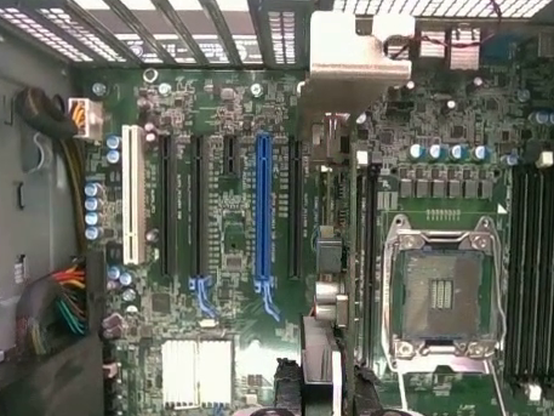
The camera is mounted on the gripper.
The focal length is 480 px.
<question>If the arm reached for the image centre instead of the CPU socket, which way would it be off from the CPU socket, right or left?</question>
<answer>Left</answer>
<question>With columns numbered from the right edge, is the column shift that would bring the CPU socket to the centre negative or positive?</question>
<answer>Positive</answer>
